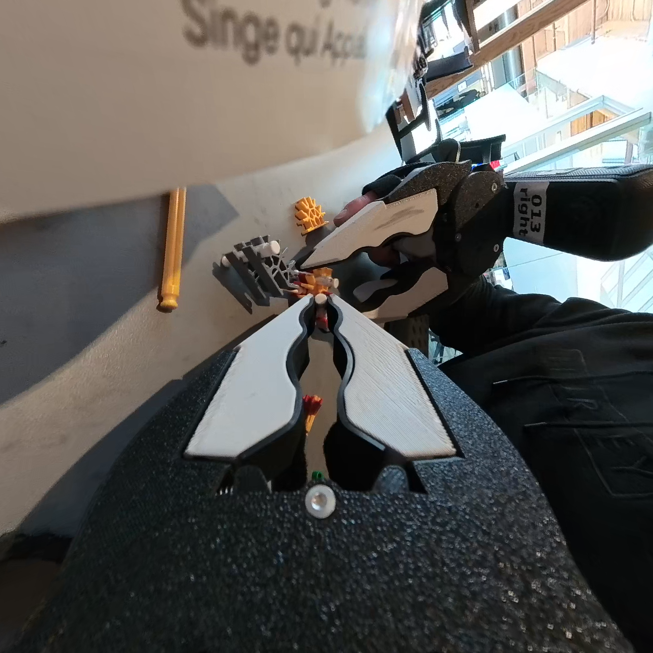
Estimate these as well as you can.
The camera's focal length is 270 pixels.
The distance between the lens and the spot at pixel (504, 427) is 11.6 inches.
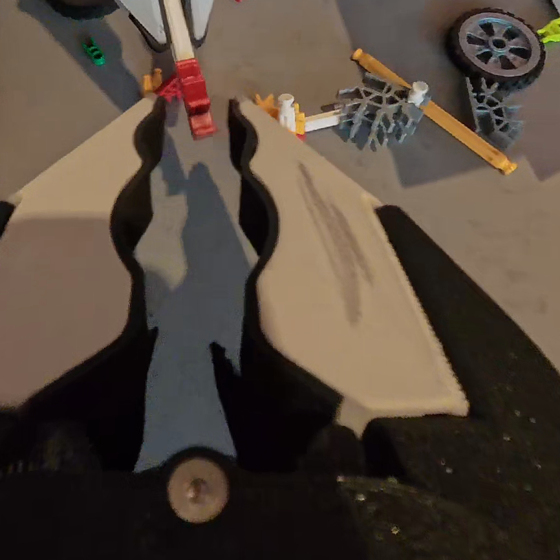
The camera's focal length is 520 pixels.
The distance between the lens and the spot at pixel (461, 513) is 2.4 inches.
